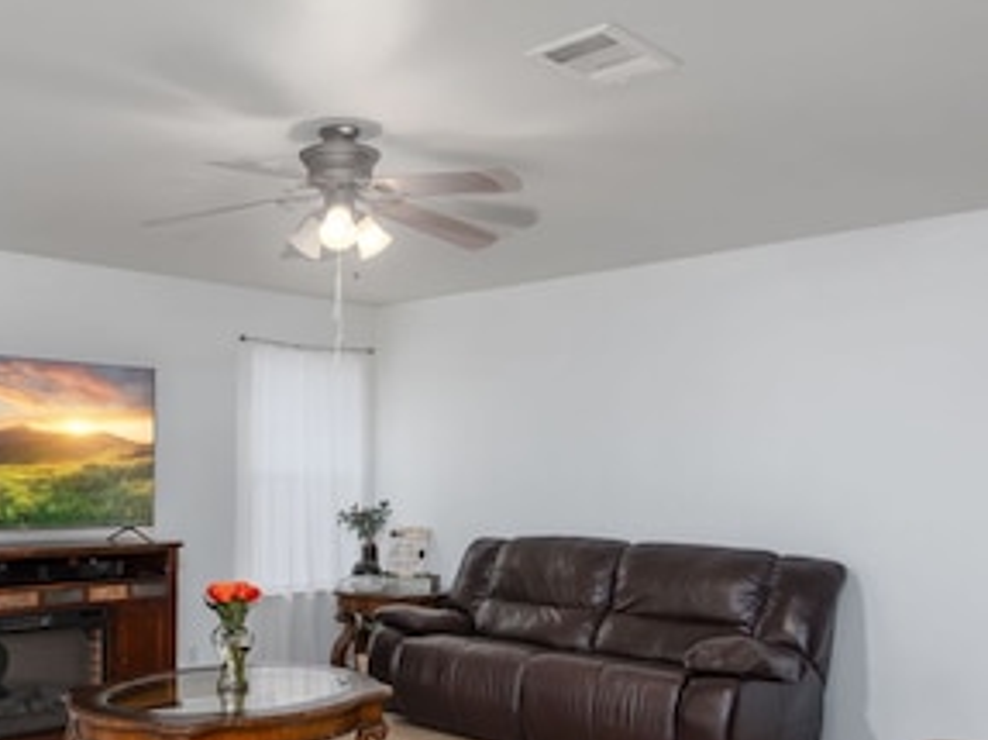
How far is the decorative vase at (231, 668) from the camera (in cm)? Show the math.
Endpoints: (233, 628), (235, 701)
Actual size ≈ 27.2 cm
Apparent size = √((235 − 233)² + (701 − 628)²) = 73 px
Focal length ≈ 1080 px
Depth = focal length × actual size / apparent size = 1080 × 27.2 / 73 = 402.4 cm
